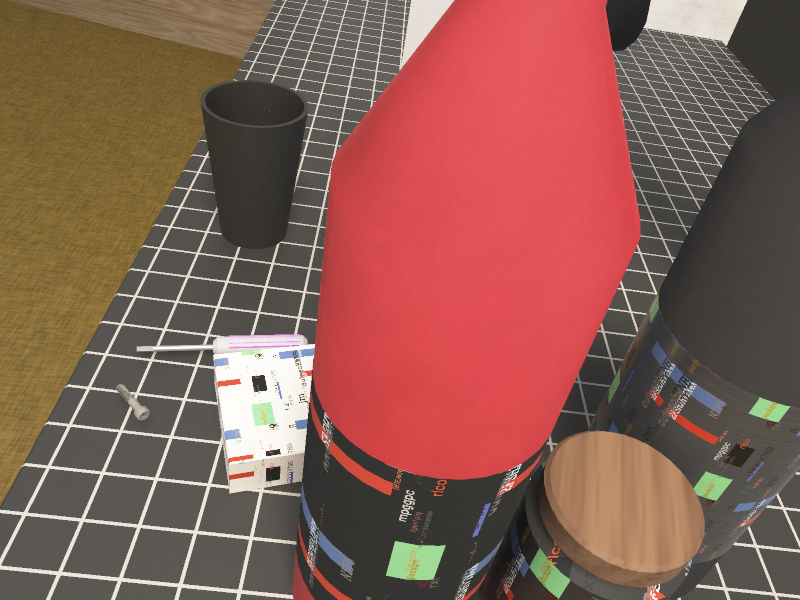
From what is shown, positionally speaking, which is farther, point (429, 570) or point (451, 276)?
point (429, 570)

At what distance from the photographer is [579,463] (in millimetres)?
280

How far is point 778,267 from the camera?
233mm

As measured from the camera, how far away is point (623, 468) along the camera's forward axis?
11.09 inches

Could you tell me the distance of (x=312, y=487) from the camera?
0.837 feet

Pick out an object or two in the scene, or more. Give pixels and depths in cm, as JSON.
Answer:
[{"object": "cup", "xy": [254, 157], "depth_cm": 47.1}, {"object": "box", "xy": [264, 414], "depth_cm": 37.9}]

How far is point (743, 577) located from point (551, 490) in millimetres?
186

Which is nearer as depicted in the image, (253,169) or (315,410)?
(315,410)

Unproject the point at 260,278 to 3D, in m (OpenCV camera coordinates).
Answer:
(-0.103, -0.016, 0.507)

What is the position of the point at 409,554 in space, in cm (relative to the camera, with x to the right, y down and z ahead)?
(0.3, 8.9, 24.0)

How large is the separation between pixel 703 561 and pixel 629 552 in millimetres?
109

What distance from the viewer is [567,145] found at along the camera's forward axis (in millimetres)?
156

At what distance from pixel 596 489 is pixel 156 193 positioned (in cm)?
212.5

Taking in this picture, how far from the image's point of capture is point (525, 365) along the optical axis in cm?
18.1

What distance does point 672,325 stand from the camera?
28.0 cm

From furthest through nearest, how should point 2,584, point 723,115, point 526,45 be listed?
point 723,115, point 2,584, point 526,45

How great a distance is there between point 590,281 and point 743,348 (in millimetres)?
119

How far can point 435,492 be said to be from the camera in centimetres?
21.5
